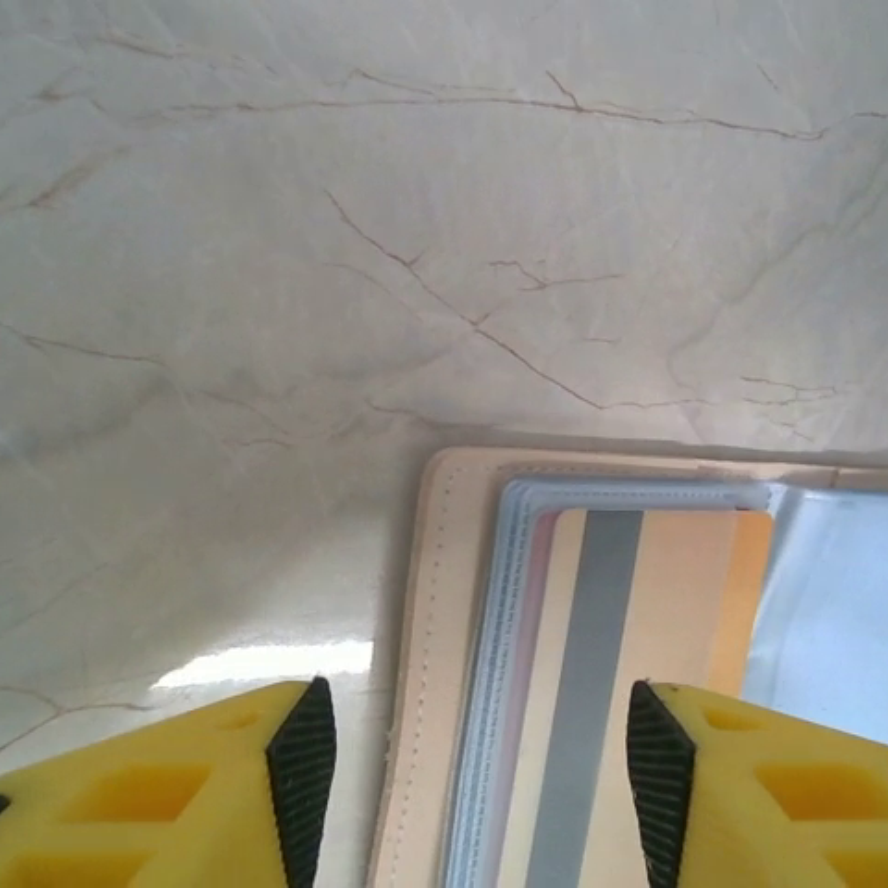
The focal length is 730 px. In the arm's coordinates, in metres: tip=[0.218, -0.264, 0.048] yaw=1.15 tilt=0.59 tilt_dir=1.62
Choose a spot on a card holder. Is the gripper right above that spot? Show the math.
Card holder: at (441, 629)
Where the gripper would land: (380, 626)
Gap right in the picture ~ 0.011 m
Gap up in the picture ~ -0.003 m
Picture right, in the arm's axes = (cos(yaw), sin(yaw)) = (cos(1.15), sin(1.15)) = (0.408, 0.913)
Picture up, in the arm's axes = (-sin(yaw), cos(yaw)) = (-0.913, 0.408)
Move = gap right * picture right + gap up * picture up = 0.011 * (0.408, 0.913) + (-0.003) * (-0.913, 0.408) = (0.007, 0.009) m
Goal = tip + move = (0.218, -0.264) + (0.007, 0.009) = (0.225, -0.255) m
Length of the move = sqrt(0.007**2 + 0.009**2) = 0.011 m
Lined up (within 0.02 m)? 0.011 < 0.02, so yes
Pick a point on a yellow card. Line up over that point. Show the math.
Yellow card: at (683, 594)
Where the gripper would land: (380, 626)
Gap right in the picture ~ 0.060 m
Gap up in the picture ~ -0.004 m
Picture right, in the arm's axes = (cos(yaw), sin(yaw)) = (cos(1.15), sin(1.15)) = (0.408, 0.913)
Picture up, in the arm's axes = (-sin(yaw), cos(yaw)) = (-0.913, 0.408)
Move = gap right * picture right + gap up * picture up = 0.060 * (0.408, 0.913) + (-0.004) * (-0.913, 0.408) = (0.028, 0.053) m
Goal = tip + move = (0.218, -0.264) + (0.028, 0.053) = (0.246, -0.211) m
Length of the move = sqrt(0.028**2 + 0.053**2) = 0.060 m
Lined up before the move (within 0.02 m)? 0.060 >= 0.02, so no
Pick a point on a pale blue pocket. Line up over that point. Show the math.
Pale blue pocket: at (875, 611)
Where the gripper would land: (380, 626)
Gap right in the picture ~ 0.117 m
Gap up in the picture ~ -0.020 m (as if seen from straight overhead; perspective puts the point's pixel above the landing spot)
Picture right, in the arm's axes = (cos(yaw), sin(yaw)) = (cos(1.15), sin(1.15)) = (0.408, 0.913)
Picture up, in the arm's axes = (-sin(yaw), cos(yaw)) = (-0.913, 0.408)
Move = gap right * picture right + gap up * picture up = 0.117 * (0.408, 0.913) + (-0.020) * (-0.913, 0.408) = (0.066, 0.099) m
Goal = tip + move = (0.218, -0.264) + (0.066, 0.099) = (0.284, -0.165) m
Length of the move = sqrt(0.066**2 + 0.099**2) = 0.119 m
Lined up before the move (within 0.02 m)? 0.119 >= 0.02, so no
